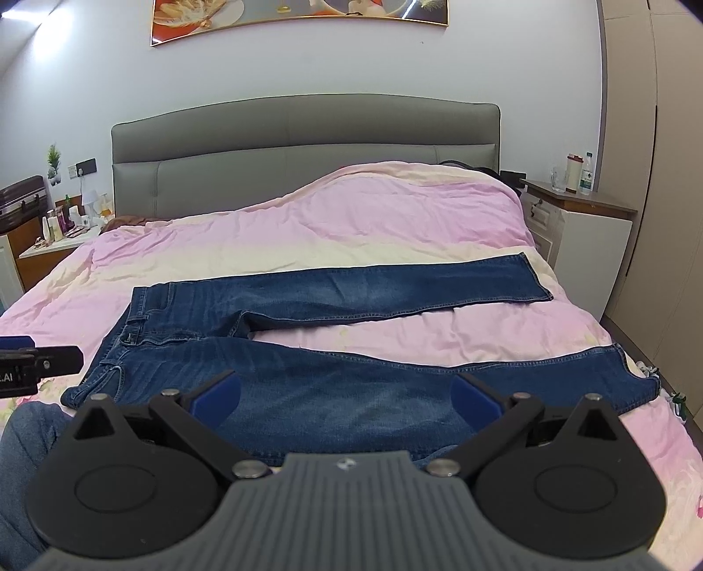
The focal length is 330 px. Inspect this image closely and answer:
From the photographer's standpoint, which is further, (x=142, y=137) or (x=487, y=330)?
(x=142, y=137)

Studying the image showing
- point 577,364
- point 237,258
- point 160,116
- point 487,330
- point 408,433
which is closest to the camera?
point 408,433

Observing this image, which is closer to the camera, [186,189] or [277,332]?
[277,332]

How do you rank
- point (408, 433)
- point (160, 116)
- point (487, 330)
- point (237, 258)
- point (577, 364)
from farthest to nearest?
point (160, 116) → point (237, 258) → point (487, 330) → point (577, 364) → point (408, 433)

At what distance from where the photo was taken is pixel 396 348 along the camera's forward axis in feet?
1.951

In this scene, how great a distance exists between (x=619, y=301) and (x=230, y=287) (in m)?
1.986

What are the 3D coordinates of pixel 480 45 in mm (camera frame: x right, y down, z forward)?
(666, -1260, 1191)

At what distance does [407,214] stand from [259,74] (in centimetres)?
99.1

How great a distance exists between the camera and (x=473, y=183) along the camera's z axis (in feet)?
3.711

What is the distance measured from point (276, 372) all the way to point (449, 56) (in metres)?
1.601

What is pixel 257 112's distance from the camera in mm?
1231

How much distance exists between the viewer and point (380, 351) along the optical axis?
0.588 m

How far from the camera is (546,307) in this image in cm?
69.2

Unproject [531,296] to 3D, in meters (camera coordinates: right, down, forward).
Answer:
(0.460, 0.003, 0.732)

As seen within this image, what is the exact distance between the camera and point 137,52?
105.8cm

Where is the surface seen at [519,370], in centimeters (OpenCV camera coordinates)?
(30.3, 13.4, 51.3)

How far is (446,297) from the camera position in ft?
2.382

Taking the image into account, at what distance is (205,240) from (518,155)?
1567 millimetres

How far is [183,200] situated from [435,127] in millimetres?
1170

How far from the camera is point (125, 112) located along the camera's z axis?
121.5 cm

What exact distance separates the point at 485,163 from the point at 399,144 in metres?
0.417

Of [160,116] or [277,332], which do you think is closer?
[277,332]

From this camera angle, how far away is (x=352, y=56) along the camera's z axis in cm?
122.3
